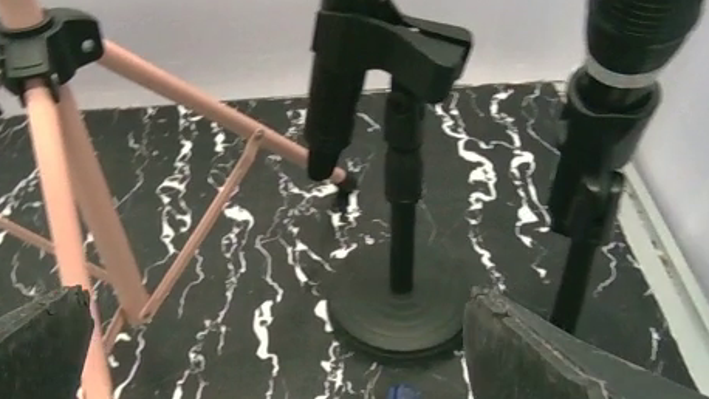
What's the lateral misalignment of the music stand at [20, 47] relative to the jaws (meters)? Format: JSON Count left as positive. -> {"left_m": 0.118}
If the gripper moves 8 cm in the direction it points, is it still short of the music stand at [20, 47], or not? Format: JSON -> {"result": true}
